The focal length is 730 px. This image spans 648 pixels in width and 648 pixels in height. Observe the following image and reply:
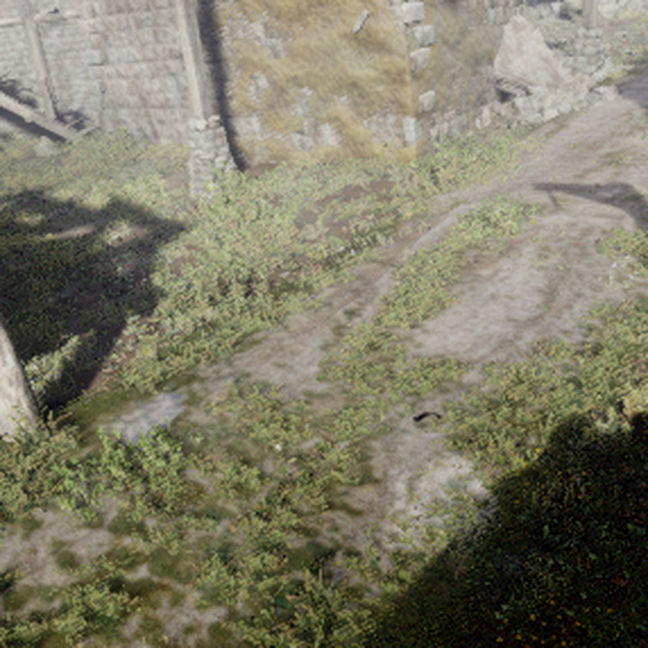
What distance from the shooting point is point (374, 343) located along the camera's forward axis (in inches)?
322

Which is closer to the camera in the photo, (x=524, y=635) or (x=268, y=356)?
(x=524, y=635)

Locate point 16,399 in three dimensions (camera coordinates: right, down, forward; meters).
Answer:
(-3.09, 0.76, 7.57)

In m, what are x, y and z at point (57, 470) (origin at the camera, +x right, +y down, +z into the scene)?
(-2.35, 1.29, 6.64)

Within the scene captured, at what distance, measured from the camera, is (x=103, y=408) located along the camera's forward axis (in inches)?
312

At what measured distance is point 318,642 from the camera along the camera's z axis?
442 centimetres

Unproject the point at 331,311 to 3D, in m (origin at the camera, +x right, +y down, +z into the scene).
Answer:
(0.12, -0.16, 9.01)

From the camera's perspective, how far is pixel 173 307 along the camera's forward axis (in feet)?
35.1

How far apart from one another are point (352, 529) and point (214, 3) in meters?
13.7

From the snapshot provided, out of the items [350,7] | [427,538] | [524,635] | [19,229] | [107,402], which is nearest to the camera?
[524,635]

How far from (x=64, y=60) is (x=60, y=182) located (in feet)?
24.8

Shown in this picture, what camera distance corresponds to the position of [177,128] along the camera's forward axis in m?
20.0

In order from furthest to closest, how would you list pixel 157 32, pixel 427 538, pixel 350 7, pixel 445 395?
pixel 157 32, pixel 350 7, pixel 445 395, pixel 427 538

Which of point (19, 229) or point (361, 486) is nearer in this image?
point (361, 486)

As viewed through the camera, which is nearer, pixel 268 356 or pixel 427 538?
pixel 427 538

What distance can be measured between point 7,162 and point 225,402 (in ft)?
63.9

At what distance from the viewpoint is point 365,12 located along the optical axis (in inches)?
543

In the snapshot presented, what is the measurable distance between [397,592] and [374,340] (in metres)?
3.59

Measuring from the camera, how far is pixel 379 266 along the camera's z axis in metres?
10.0

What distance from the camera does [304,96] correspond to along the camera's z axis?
51.0 feet

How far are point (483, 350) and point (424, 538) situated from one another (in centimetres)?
272

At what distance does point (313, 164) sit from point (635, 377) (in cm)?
1030

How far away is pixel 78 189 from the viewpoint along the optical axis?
18.4 meters
